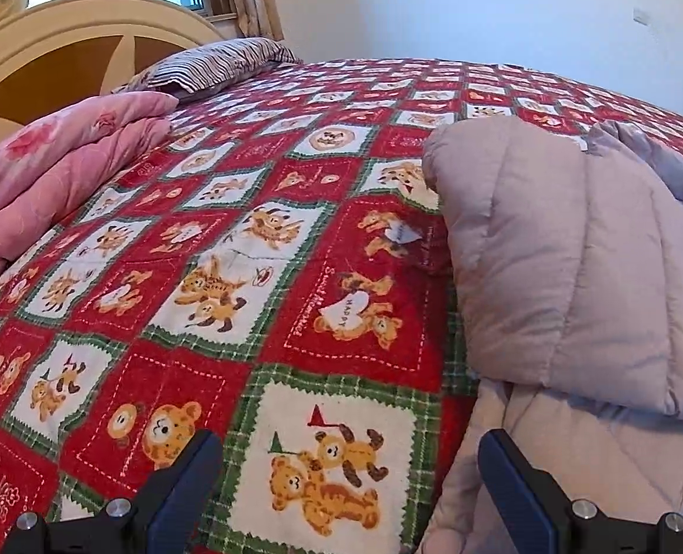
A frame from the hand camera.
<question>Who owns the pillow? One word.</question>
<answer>Unknown</answer>
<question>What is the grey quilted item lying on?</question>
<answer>It is lying on the bed with the red patterned cover.</answer>
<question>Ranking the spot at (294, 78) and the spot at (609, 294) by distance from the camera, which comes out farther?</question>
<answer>The spot at (294, 78).</answer>
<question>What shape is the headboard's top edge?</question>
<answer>Curved, like an arch</answer>
